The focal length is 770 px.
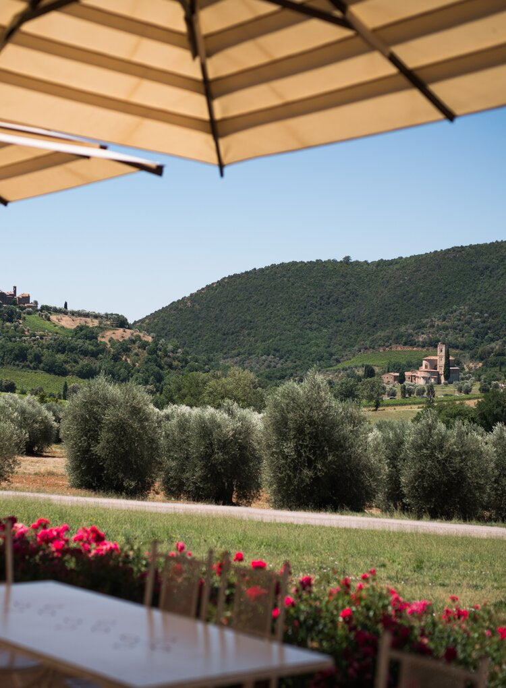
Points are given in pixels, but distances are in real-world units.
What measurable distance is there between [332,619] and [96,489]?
2038 cm

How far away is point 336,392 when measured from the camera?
201 ft

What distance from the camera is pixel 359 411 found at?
23.2 metres

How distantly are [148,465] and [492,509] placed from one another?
1060 centimetres

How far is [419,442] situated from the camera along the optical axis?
21922 millimetres

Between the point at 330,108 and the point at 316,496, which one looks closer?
the point at 330,108

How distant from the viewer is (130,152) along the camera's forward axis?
4684mm

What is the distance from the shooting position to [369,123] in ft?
13.3

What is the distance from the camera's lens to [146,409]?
24.6 m

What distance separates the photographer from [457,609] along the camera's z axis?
5.93 metres

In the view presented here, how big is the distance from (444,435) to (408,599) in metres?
14.6

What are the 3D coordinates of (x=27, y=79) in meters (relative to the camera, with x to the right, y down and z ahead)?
(-1.18, -1.38, 4.04)

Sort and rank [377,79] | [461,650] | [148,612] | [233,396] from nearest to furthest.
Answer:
[148,612]
[377,79]
[461,650]
[233,396]

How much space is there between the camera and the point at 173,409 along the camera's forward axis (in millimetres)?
30797

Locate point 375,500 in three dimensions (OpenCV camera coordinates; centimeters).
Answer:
(378, 485, 2388)

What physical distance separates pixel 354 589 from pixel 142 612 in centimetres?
448

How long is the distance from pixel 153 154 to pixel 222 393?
2337 inches

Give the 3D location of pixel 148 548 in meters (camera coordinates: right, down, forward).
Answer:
(-1.03, 2.01, 7.61)

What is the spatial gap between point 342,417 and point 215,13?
63.6ft

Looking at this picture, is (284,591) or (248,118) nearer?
(284,591)

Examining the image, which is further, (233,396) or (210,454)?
(233,396)

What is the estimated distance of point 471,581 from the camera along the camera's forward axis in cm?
949

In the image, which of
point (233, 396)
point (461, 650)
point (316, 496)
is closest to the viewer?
point (461, 650)
